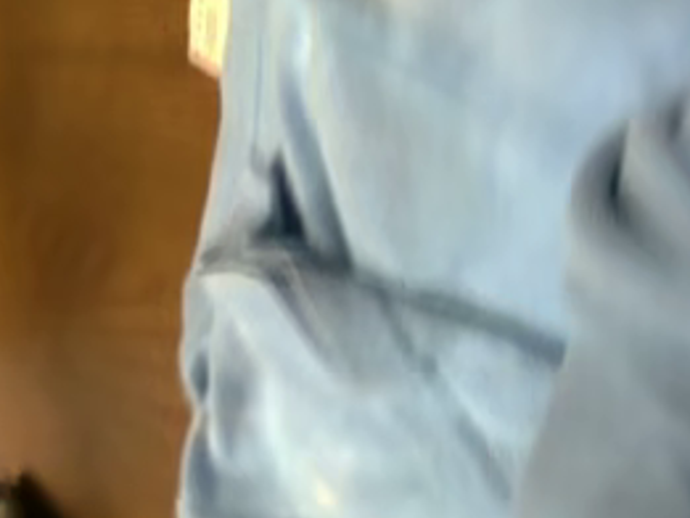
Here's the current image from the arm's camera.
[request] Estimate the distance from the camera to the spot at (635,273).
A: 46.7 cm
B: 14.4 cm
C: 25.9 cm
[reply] B
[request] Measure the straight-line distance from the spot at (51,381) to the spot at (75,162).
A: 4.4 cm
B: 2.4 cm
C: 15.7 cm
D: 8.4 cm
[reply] C
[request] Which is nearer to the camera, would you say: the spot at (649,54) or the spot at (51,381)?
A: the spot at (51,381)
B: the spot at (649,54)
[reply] B
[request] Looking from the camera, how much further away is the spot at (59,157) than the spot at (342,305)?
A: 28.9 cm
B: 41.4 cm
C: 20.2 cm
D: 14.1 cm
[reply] C
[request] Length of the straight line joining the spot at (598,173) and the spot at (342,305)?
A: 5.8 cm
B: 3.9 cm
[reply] A
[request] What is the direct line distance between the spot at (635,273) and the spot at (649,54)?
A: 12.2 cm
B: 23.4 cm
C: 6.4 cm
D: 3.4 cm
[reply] D
